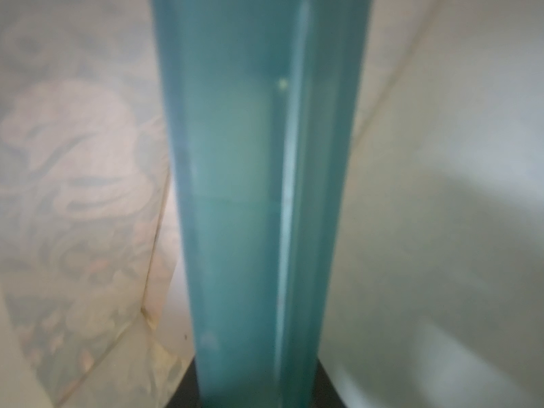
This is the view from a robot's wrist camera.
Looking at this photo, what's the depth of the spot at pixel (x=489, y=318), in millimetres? 81 millimetres.
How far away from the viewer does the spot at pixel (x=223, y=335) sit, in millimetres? 67 millimetres.
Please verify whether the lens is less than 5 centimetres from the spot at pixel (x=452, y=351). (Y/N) N.
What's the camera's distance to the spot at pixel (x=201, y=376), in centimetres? 6.5 centimetres.
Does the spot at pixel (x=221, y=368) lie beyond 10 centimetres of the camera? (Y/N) N.
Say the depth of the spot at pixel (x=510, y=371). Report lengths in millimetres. 76 millimetres.
